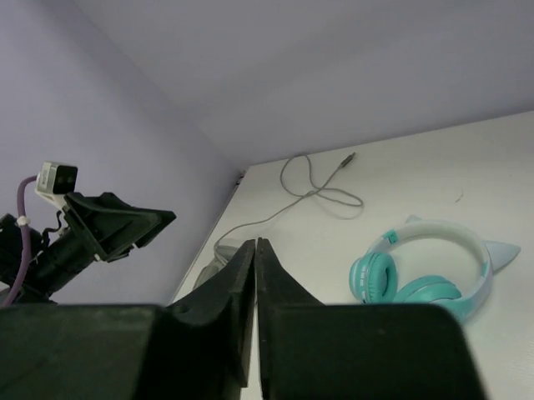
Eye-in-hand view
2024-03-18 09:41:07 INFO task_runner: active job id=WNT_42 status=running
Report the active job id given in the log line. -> The active job id is WNT_42.
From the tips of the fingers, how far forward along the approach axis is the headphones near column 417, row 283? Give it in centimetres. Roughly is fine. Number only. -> 11
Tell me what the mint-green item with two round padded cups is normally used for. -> Listening to audio
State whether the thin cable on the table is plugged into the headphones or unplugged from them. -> Unplugged from them
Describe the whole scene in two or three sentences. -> A white table stands against plain pale walls, with a pair of mint-green headphones with pointed ear shapes and a loose grey cable lying on it. Dark gripper parts fill the bottom of the view, and a black robotic device with a purple cable is visible at the left.
